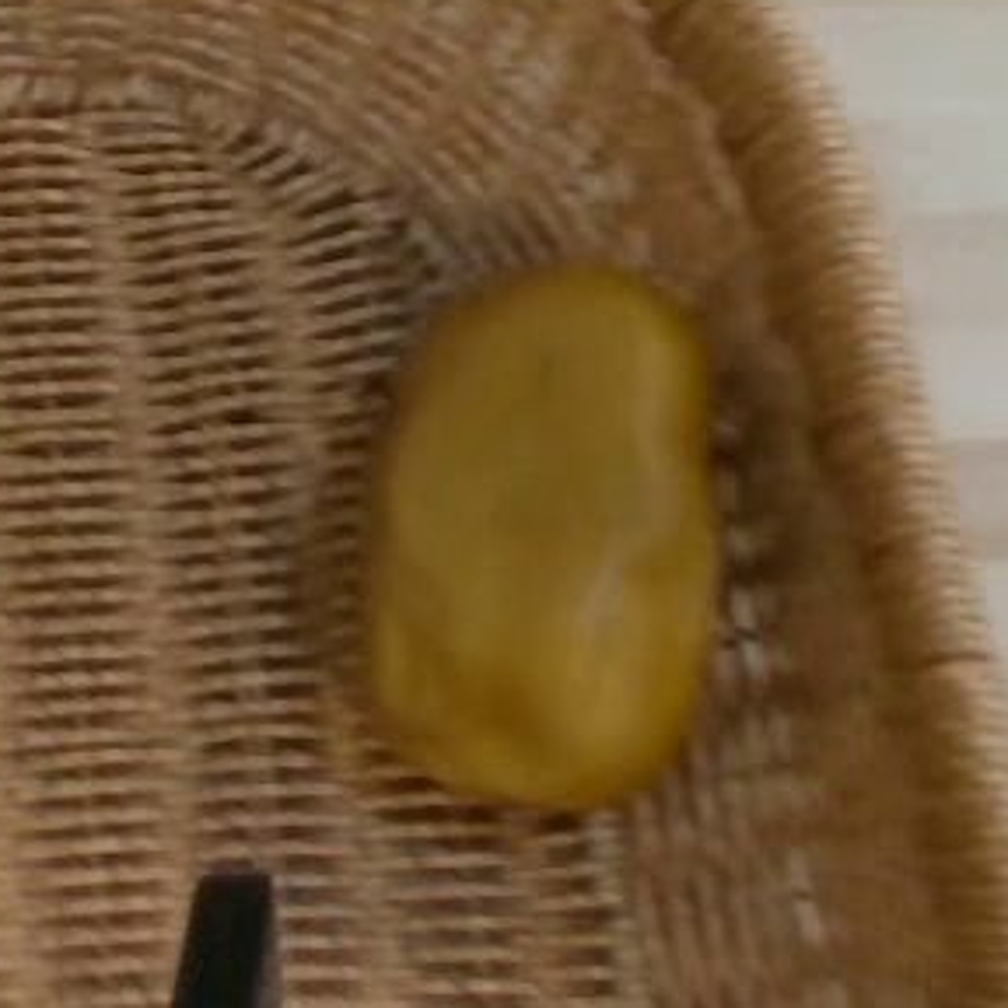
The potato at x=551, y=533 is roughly 5.4 cm across.
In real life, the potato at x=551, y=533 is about 8.8 cm long.
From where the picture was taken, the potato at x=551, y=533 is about 32.4 cm away.
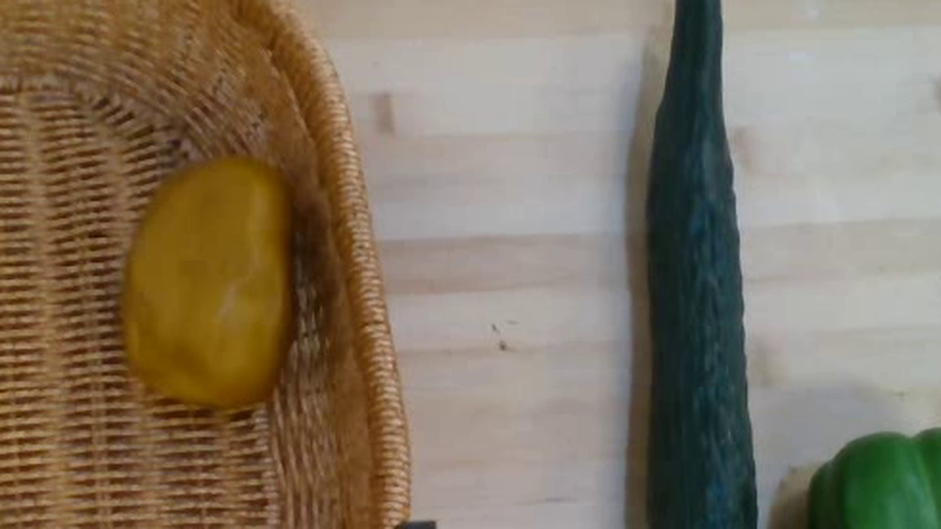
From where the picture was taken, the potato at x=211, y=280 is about 39.2 cm away.
